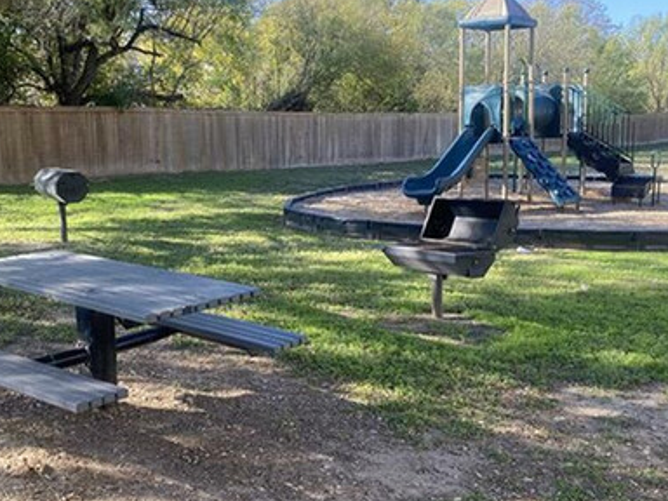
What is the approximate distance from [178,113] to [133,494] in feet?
54.0

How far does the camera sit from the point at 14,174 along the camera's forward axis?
49.8 feet

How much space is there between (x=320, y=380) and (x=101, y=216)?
24.0 feet

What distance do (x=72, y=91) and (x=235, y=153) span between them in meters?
4.55

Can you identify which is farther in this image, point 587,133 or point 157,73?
point 157,73

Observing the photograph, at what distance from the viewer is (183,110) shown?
18.6 m

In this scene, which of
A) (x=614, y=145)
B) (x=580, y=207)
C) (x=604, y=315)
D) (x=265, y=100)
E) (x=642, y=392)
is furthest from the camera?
(x=265, y=100)

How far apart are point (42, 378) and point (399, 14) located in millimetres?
27961

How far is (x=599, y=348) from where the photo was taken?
4951mm

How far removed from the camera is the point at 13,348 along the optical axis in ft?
14.9

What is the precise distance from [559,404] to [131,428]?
2158 millimetres

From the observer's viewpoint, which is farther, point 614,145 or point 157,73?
point 157,73

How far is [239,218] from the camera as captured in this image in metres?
10.8

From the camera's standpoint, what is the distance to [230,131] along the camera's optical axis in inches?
775

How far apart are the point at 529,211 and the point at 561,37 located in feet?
83.6

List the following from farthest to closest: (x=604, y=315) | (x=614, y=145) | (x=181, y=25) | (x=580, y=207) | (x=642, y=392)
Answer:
(x=181, y=25) → (x=614, y=145) → (x=580, y=207) → (x=604, y=315) → (x=642, y=392)

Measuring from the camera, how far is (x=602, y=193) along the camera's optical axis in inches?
551

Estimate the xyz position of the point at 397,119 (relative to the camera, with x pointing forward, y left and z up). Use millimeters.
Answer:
(24942, -2018, 4267)

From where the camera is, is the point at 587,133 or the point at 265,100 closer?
the point at 587,133

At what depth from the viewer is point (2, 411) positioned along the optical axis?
3.61 meters

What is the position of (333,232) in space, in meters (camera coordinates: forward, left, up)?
(9.53, 0.02, 0.23)

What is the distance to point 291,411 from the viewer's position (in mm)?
3810

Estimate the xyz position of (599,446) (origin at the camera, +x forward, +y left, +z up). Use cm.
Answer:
(358, -117, -87)
